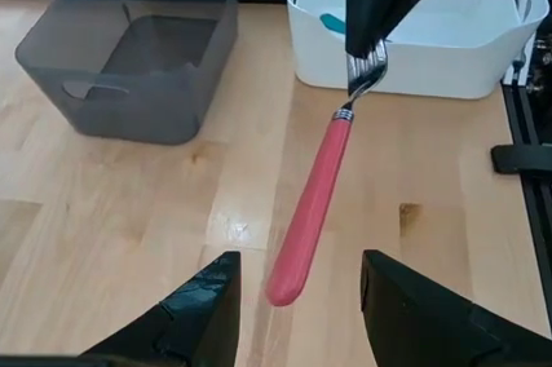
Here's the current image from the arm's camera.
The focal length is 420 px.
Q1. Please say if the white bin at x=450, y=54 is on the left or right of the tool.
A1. Right.

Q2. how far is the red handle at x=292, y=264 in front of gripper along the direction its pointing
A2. 3.7 centimetres.

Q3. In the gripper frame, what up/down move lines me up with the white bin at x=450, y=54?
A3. Up: 5.2 centimetres.

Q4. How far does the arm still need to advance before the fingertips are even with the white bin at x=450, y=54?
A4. 25.3 centimetres.

